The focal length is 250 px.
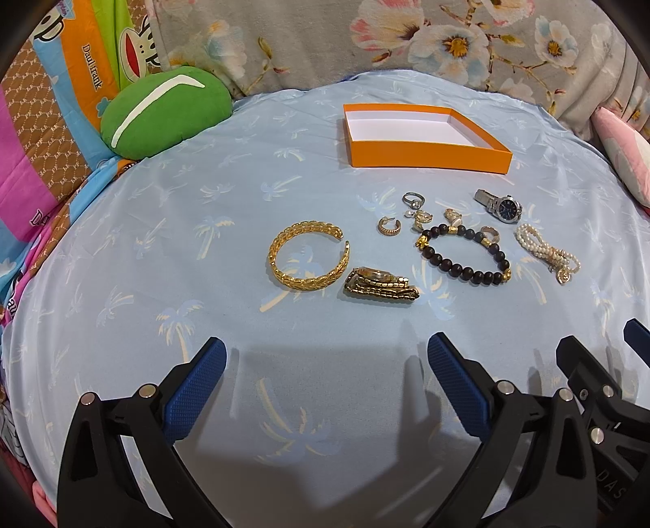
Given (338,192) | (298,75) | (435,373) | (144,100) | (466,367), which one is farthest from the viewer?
(298,75)

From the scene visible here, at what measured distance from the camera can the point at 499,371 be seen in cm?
10.4

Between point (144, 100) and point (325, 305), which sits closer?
point (325, 305)

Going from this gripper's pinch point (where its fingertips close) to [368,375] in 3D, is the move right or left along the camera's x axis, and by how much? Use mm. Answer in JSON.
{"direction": "right", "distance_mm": 22}

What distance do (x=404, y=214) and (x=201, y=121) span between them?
1.760ft

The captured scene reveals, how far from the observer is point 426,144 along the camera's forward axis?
0.757 ft

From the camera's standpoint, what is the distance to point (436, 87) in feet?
1.406

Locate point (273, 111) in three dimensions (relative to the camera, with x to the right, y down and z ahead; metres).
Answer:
(-0.104, -0.305, 0.427)

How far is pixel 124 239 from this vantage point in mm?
221

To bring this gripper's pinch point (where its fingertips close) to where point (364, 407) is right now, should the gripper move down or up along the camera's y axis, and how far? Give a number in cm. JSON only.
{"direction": "down", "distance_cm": 3.5}

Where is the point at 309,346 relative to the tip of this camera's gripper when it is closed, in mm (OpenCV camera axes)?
(-8, 10, 1)

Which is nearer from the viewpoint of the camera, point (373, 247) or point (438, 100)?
point (373, 247)

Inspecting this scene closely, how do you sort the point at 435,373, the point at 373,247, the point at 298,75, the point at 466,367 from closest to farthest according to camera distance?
1. the point at 466,367
2. the point at 435,373
3. the point at 373,247
4. the point at 298,75

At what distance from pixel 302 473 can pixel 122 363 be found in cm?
14.1

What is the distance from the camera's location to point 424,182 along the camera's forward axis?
9.13 inches

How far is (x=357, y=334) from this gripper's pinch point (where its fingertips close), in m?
0.019

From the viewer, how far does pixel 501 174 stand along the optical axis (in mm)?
242

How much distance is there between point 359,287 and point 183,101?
24.05 inches

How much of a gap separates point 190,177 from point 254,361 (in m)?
0.290

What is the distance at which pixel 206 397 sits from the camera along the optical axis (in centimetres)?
8.7

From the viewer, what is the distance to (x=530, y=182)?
0.230m

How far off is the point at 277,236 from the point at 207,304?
0.234ft

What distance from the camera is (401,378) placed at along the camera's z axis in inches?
4.43

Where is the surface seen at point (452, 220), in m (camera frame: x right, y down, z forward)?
(0.105, -0.035, 0.184)

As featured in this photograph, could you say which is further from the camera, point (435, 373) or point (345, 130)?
point (345, 130)

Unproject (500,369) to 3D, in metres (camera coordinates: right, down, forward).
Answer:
(0.097, 0.059, 0.104)

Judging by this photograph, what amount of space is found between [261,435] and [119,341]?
0.134 metres
